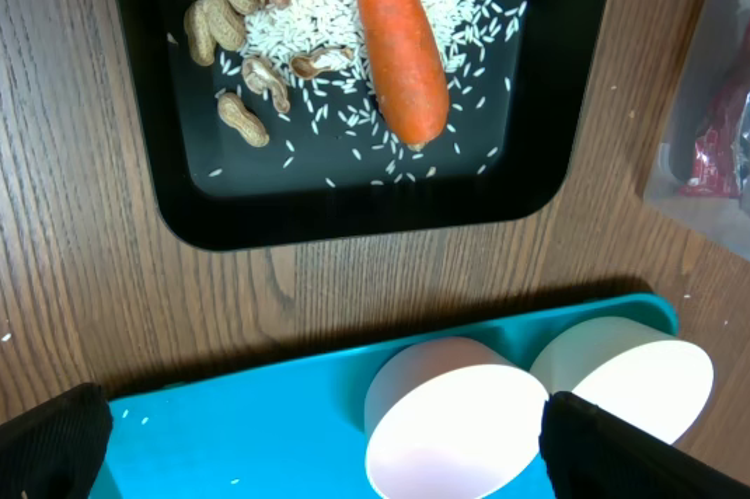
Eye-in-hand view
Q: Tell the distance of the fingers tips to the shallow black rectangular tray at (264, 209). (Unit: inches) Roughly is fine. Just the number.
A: 6
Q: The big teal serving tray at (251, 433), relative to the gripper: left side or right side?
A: left
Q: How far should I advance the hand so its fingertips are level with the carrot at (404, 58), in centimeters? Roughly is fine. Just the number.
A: 13
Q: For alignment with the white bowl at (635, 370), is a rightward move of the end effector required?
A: Yes
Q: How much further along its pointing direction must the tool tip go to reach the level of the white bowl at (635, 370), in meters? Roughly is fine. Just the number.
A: 0.15
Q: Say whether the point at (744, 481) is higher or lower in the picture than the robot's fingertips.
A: Lower
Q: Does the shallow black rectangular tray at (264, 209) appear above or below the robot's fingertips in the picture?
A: Above
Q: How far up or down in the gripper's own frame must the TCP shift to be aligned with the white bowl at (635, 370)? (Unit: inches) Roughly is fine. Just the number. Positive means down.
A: 5
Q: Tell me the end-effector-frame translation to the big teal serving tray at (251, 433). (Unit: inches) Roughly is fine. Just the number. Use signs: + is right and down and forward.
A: -2, 7, 6
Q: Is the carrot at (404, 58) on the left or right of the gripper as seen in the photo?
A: right
